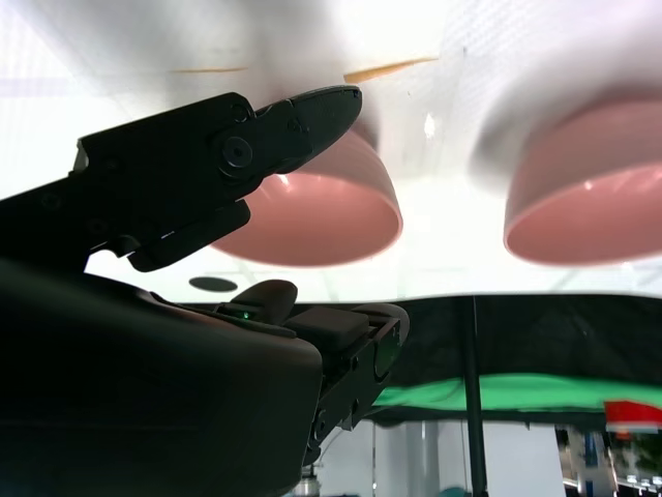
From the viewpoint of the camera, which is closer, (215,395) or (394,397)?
(215,395)

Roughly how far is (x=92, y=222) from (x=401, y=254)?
1.286 feet

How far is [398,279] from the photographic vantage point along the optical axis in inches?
20.40

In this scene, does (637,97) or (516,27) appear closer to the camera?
(516,27)

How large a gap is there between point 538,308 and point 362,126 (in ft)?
1.964

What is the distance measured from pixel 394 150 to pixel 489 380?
57.3cm

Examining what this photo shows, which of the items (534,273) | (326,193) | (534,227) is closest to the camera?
(534,227)

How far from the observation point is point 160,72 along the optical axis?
212mm

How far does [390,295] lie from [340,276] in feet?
0.360

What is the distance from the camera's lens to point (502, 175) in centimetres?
30.4

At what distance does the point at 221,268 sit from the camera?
19.36 inches

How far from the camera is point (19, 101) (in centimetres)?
22.9

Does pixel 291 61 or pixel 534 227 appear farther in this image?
pixel 534 227

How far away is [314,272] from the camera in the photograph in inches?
19.42

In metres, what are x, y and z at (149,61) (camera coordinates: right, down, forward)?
(-0.094, -0.097, 0.205)

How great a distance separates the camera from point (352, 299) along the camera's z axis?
59.7cm

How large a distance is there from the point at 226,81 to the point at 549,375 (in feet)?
2.257

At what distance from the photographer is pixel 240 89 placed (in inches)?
8.81

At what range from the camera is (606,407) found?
714 mm

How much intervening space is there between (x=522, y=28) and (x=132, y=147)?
192 mm

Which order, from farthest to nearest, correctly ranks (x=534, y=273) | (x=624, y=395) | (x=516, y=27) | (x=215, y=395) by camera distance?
(x=624, y=395) → (x=534, y=273) → (x=516, y=27) → (x=215, y=395)

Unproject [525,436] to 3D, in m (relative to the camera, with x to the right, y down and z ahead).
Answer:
(0.759, 0.730, 1.597)

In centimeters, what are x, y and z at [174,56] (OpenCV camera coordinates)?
(-8.0, -9.8, 20.3)
